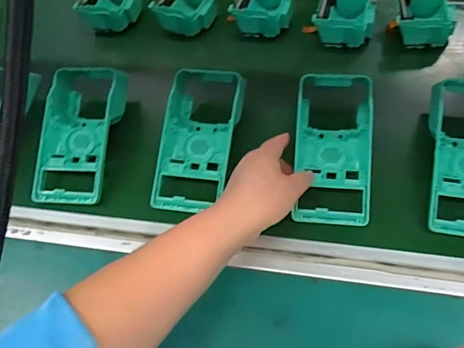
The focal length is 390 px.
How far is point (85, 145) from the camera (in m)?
0.447
